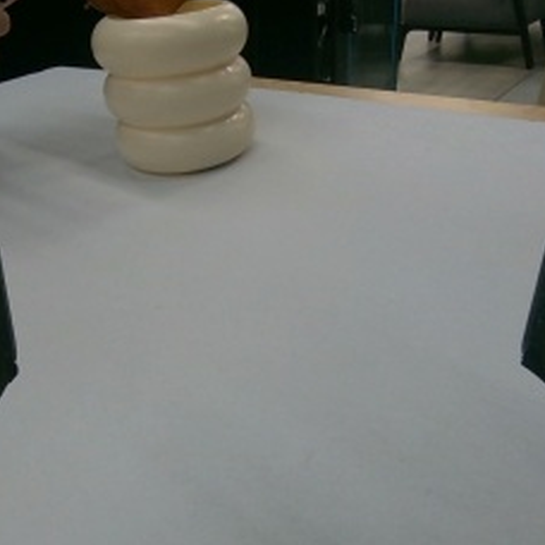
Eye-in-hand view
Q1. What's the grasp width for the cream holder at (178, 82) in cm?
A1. Approximately 9.6 cm

